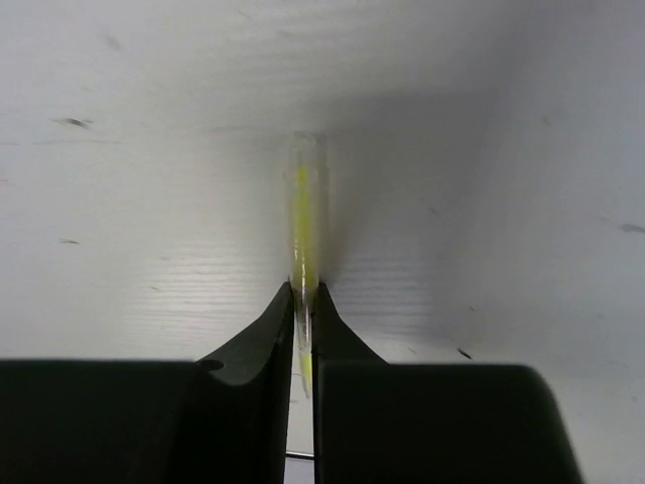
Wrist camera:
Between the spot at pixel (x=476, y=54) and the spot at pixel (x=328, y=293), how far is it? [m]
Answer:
0.082 meters
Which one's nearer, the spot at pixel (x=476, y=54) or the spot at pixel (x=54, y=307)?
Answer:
the spot at pixel (x=476, y=54)
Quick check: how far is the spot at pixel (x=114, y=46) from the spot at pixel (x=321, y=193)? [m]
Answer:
0.062 meters
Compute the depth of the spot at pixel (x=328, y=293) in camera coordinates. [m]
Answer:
0.133 meters
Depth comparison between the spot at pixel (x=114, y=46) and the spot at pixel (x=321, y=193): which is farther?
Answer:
the spot at pixel (x=321, y=193)
